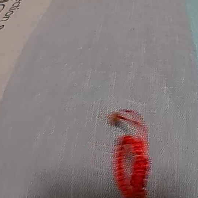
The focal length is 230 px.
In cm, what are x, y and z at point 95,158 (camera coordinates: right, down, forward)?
(-0.2, 3.5, 13.2)

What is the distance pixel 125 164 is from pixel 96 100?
0.05 meters

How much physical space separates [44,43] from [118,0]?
92 mm

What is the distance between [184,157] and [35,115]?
103 mm

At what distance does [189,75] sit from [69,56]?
9.4cm

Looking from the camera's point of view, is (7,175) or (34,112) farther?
(34,112)

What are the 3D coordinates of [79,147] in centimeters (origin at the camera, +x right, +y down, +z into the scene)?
(-1.2, 2.9, 13.7)

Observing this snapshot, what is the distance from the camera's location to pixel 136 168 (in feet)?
0.39

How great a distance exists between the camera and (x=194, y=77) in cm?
15.8

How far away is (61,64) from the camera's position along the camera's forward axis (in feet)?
0.59

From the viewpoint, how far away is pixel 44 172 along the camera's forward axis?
131 mm

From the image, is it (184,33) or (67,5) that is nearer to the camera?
(184,33)

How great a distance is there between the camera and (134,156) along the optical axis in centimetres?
12.6

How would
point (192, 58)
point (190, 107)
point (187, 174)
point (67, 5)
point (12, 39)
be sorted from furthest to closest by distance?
point (67, 5) → point (12, 39) → point (192, 58) → point (190, 107) → point (187, 174)

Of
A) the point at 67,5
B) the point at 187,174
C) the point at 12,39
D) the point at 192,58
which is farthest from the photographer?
the point at 67,5

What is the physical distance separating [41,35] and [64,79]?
0.224 ft

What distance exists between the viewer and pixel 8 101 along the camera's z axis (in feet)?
0.55

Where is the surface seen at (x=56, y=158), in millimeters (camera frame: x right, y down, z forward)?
(-26, 35, 135)

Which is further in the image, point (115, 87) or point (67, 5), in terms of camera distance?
point (67, 5)

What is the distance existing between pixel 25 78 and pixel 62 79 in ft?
0.11

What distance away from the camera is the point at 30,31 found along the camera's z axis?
21.5cm

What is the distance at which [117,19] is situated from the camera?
20.8 cm

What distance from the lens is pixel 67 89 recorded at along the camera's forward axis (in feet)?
0.54
